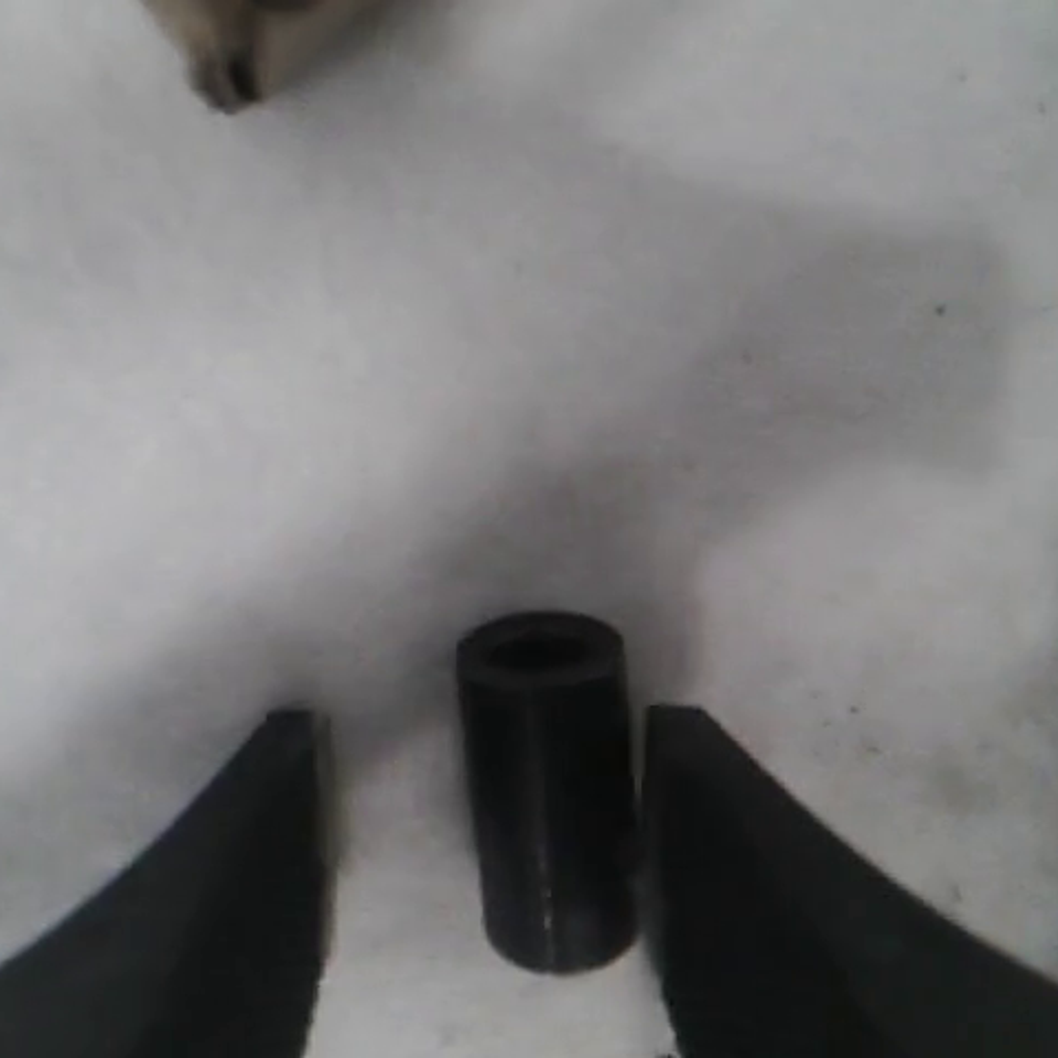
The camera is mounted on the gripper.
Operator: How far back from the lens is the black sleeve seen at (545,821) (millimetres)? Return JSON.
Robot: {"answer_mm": 111}
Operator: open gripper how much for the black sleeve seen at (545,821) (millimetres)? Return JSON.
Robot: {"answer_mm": 17}
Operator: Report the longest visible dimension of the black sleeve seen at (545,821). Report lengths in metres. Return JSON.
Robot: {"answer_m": 0.038}
